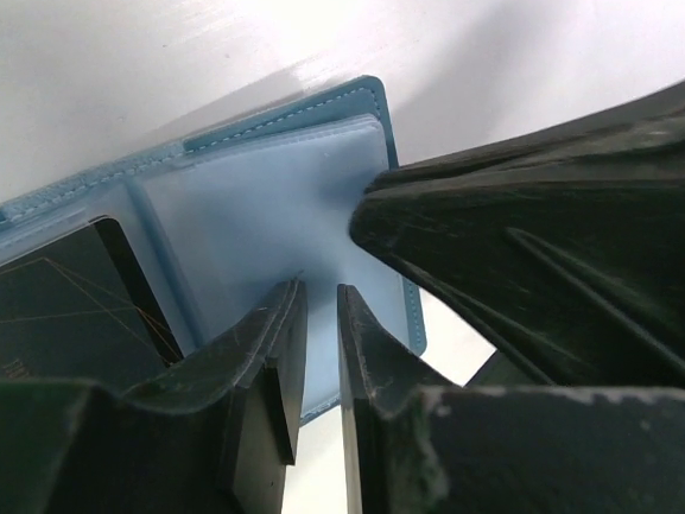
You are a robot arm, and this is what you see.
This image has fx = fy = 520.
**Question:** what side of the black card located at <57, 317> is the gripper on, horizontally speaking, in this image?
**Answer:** Right

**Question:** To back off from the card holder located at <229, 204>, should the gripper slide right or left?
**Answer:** Right

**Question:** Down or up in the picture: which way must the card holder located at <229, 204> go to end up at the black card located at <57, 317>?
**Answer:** Down

